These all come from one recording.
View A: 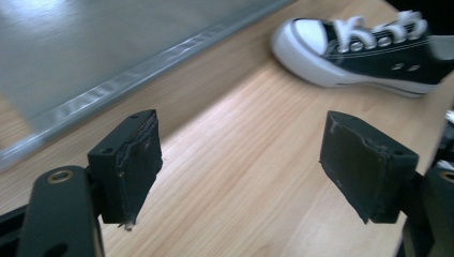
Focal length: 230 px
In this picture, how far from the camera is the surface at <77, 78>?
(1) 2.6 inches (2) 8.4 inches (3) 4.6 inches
2

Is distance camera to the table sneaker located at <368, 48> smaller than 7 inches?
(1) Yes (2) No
2

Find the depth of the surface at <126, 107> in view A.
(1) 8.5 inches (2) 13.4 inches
1

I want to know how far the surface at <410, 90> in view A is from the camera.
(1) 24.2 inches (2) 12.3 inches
2

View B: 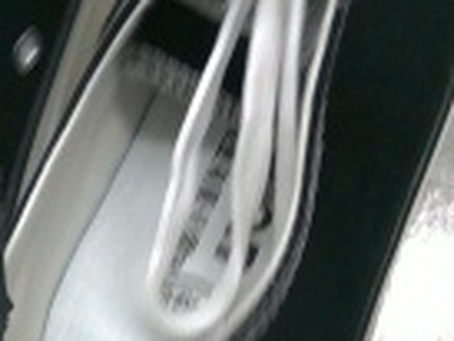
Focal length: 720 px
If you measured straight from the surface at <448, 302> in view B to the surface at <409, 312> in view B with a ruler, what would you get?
0.8 inches

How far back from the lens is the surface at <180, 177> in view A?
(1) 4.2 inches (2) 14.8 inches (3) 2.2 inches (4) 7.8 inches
4

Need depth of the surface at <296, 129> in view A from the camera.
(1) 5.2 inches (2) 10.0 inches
2

